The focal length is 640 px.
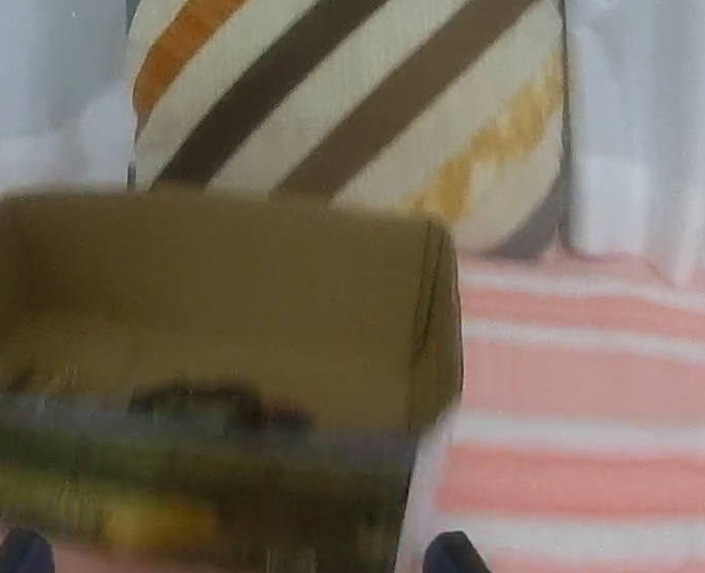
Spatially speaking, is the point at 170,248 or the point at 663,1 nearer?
the point at 170,248

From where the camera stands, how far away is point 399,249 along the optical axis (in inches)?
14.74

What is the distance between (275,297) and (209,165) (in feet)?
0.59

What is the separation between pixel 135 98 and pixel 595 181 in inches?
16.22

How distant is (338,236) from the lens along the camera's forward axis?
373mm

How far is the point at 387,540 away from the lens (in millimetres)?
218

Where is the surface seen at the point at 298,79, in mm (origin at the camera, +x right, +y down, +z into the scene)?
(-38, -164, 486)

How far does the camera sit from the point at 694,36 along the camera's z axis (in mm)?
454

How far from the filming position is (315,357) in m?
0.39

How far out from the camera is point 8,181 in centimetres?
55.1

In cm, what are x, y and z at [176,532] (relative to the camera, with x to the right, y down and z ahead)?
(-6.7, 9.6, 22.8)

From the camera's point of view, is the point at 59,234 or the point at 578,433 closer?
the point at 578,433

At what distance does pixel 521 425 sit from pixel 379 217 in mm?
143

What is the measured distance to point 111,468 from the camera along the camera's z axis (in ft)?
0.70

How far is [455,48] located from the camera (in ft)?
1.59

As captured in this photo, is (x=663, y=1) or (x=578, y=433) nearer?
(x=578, y=433)

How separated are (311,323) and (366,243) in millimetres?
65

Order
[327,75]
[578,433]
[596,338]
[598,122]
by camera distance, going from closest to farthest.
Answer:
[578,433] < [596,338] < [327,75] < [598,122]

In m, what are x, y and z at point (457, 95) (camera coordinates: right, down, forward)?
(0.087, -0.153, 0.491)

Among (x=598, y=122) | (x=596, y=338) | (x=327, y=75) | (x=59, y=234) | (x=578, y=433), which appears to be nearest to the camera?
(x=578, y=433)

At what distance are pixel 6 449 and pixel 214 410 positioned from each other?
12.3 centimetres

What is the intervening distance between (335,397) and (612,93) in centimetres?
37.6

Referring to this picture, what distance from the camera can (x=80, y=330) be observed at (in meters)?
0.40
